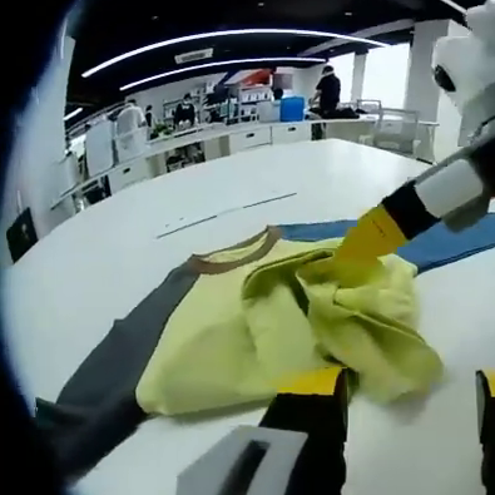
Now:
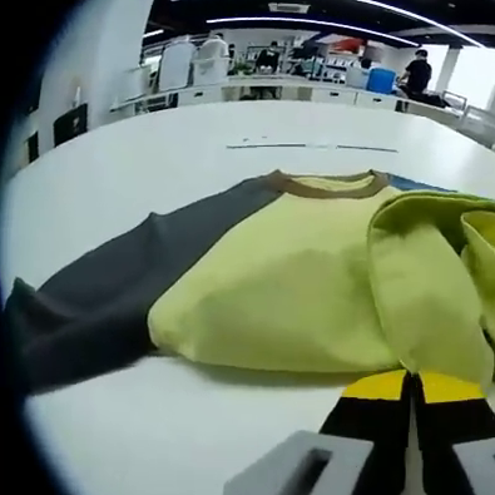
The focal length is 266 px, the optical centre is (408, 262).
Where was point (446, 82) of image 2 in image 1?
[359, 89]
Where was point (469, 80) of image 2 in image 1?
[381, 81]
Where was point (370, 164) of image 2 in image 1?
[270, 218]
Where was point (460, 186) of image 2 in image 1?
[351, 212]
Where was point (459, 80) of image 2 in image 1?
[371, 84]
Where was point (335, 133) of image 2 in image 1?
[241, 192]
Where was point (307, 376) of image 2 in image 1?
[233, 409]
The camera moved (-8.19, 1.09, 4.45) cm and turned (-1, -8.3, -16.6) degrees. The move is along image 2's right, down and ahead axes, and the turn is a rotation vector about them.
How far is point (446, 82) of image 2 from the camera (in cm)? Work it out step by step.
In image 1: (359, 89)
Lens distortion: too large to triangulate
Estimated depth ≈ 493.6 cm
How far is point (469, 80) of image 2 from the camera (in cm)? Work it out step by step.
In image 1: (381, 81)
Lens distortion: too large to triangulate
Estimated depth ≈ 445.1 cm
